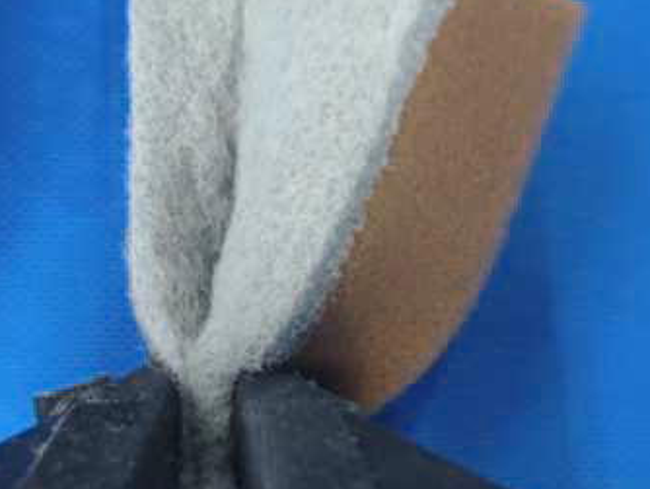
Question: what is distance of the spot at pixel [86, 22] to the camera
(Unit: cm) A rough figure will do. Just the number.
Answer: 19

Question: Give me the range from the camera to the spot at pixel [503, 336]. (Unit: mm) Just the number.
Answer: 176

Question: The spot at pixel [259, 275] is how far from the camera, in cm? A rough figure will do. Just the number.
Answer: 15

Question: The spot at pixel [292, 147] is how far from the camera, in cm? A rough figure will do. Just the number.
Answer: 16

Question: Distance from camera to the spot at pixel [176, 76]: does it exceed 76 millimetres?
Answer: Yes

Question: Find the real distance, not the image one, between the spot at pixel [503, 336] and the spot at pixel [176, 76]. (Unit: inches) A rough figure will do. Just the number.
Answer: 2

